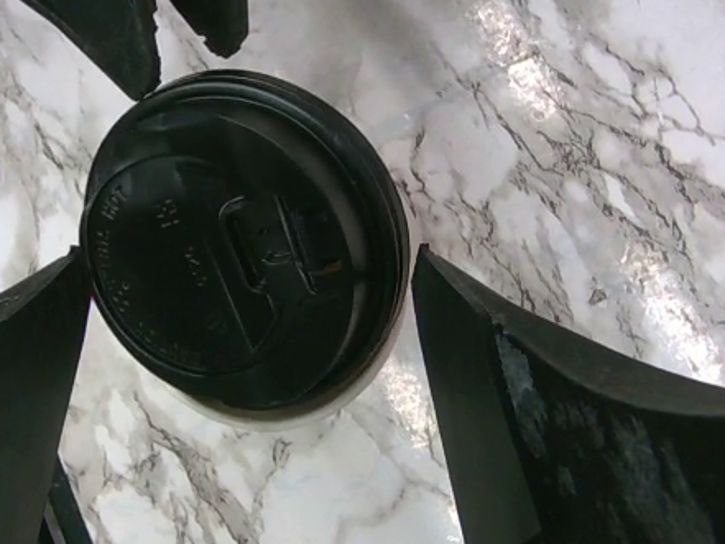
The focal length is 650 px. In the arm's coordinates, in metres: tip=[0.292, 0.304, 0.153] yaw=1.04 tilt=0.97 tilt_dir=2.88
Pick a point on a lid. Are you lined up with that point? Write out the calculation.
Lid: pixel (247, 245)
Going straight down, the gripper lands at: (252, 272)
Offset right in the image ≈ -0.001 m
Offset up in the image ≈ 0.006 m
Image right, in the arm's axes = (cos(yaw), sin(yaw)) = (cos(1.04), sin(1.04)) = (0.506, 0.862)
Image up, in the arm's axes = (-sin(yaw), cos(yaw)) = (-0.862, 0.506)
Move = offset right × image right + offset up × image up = -0.001 × (0.506, 0.862) + 0.006 × (-0.862, 0.506) = (-0.006, 0.002) m
Goal = tip + move = (0.292, 0.304) + (-0.006, 0.002) = (0.286, 0.306) m
Length of the move = √((-0.006)² + 0.002²) = 0.006 m
Lined up (within 0.02 m)? 0.006 < 0.02, so yes
